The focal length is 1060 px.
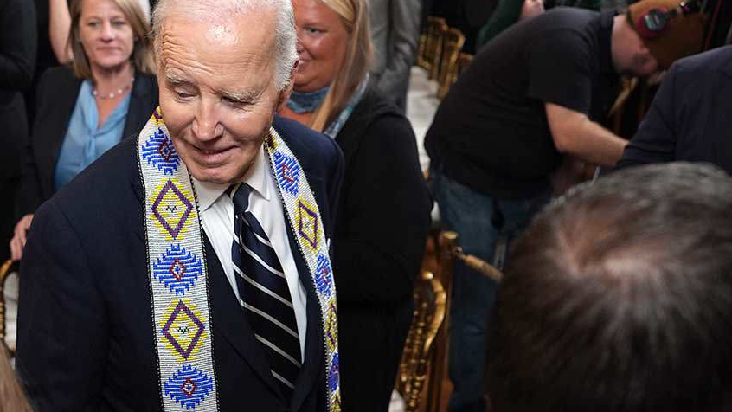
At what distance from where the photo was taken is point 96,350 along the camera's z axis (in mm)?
1489

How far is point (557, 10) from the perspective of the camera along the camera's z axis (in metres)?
3.17

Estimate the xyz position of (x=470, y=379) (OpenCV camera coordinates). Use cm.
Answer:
(34, 58, 353)

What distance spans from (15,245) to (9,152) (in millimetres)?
1593

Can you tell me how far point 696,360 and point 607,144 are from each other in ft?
7.47

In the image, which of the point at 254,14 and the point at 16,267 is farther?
the point at 16,267

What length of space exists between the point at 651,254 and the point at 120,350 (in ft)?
3.14

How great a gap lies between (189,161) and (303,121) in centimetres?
64

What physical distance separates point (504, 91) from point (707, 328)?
2.56 m

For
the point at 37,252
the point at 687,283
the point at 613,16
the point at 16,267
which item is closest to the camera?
the point at 687,283

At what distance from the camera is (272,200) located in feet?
5.51

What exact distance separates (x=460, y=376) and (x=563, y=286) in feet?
9.28

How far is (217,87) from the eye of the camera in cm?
149

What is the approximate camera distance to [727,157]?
7.47 ft

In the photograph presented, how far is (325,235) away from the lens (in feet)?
5.76

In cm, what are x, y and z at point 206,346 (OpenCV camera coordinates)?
(-23, 20, 152)

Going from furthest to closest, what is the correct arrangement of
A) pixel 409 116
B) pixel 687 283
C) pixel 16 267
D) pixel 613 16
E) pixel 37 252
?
pixel 409 116 → pixel 613 16 → pixel 16 267 → pixel 37 252 → pixel 687 283

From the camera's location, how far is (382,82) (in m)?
4.33

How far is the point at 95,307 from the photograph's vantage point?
1466mm

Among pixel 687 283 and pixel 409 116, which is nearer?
pixel 687 283

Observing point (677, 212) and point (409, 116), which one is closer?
point (677, 212)

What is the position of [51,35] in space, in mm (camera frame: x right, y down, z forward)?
(-1306, -707, 4339)

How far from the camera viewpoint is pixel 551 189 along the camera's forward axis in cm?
346
